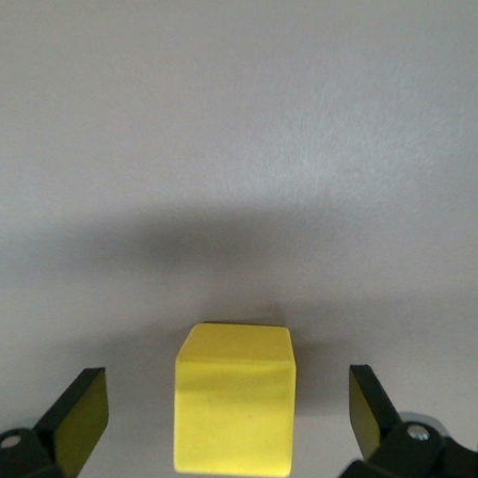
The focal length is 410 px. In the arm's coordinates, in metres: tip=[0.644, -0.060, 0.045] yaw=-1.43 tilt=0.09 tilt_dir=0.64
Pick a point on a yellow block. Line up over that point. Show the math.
Yellow block: at (233, 397)
Where the gripper would land: (228, 373)
Error right in the image ≈ 0.002 m
Error up in the image ≈ -0.009 m
Image right, in the arm's axes = (cos(yaw), sin(yaw)) = (cos(-1.43), sin(-1.43)) = (0.140, -0.990)
Image up, in the arm's axes = (-sin(yaw), cos(yaw)) = (0.990, 0.140)
Move = error right · image right + error up · image up = 0.002 · (0.140, -0.990) + (-0.009) · (0.990, 0.140) = (-0.009, -0.003) m
Goal = tip + move = (0.644, -0.060) + (-0.009, -0.003) = (0.635, -0.063) m
Length of the move = √((-0.009)² + (-0.003)²) = 0.009 m
Lined up already (within 0.02 m)? 0.009 < 0.02, so yes
